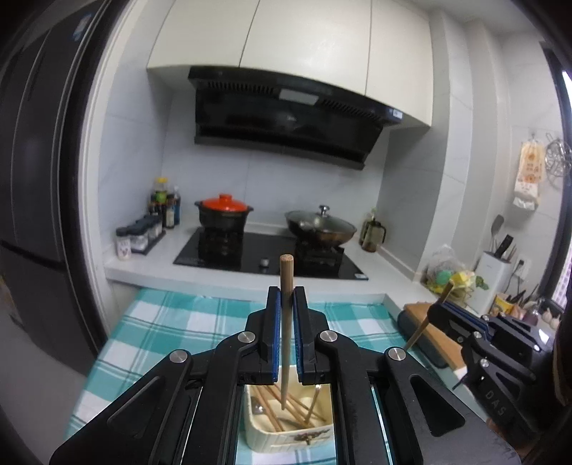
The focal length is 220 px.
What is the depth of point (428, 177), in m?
0.811
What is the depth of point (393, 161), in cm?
107.1
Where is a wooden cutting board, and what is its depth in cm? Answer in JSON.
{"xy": [447, 347], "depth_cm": 41.9}
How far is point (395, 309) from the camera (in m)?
0.663
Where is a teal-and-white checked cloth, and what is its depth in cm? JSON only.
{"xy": [161, 322], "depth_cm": 48.9}
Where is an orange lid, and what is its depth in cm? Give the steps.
Position in the image: (223, 204)
Endpoints: (202, 201), (245, 204)
Span in the image = √((245 - 202)² + (204 - 201)²) = 43 px
Actual span ≈ 17.1 cm
Depth = focal length · actual span / span in the image = 220 · 17.1 / 43 = 87.5 cm
